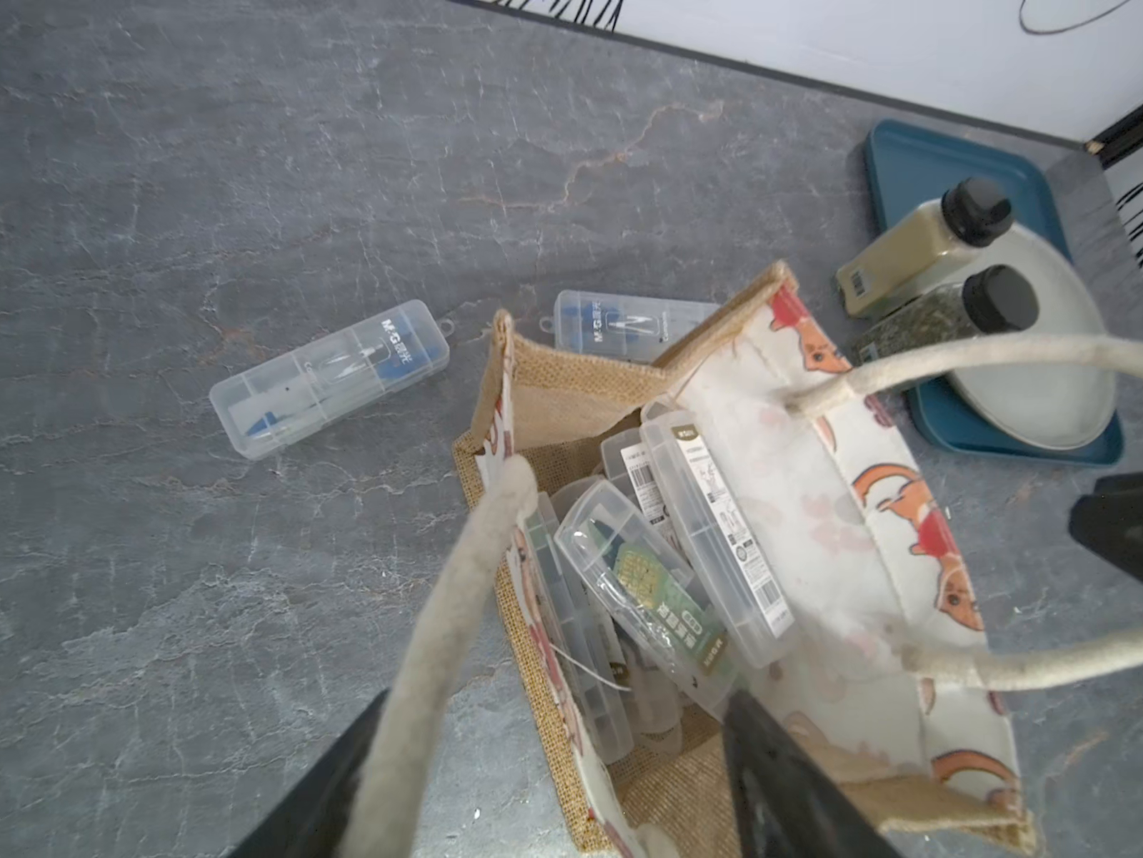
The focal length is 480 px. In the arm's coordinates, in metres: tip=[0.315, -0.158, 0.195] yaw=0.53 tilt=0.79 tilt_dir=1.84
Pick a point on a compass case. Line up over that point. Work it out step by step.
Compass case: pixel (329, 377)
Going straight down, the gripper lands at: (482, 629)
Gap right in the picture: about -0.093 m
Gap up in the picture: about 0.128 m
Picture right, in the arm's axes = (cos(yaw), sin(yaw)) = (cos(0.53), sin(0.53)) = (0.863, 0.506)
Picture up, in the arm's axes = (-sin(yaw), cos(yaw)) = (-0.506, 0.863)
Move = gap right * picture right + gap up * picture up = -0.093 * (0.863, 0.506) + 0.128 * (-0.506, 0.863) = (-0.145, 0.063) m
Target = tip + move = (0.315, -0.158) + (-0.145, 0.063) = (0.170, -0.095) m
Length of the move = sqrt((-0.145)^2 + 0.063^2) = 0.158 m
Lined up before the move (within 0.02 m)? 0.158 >= 0.02, so no
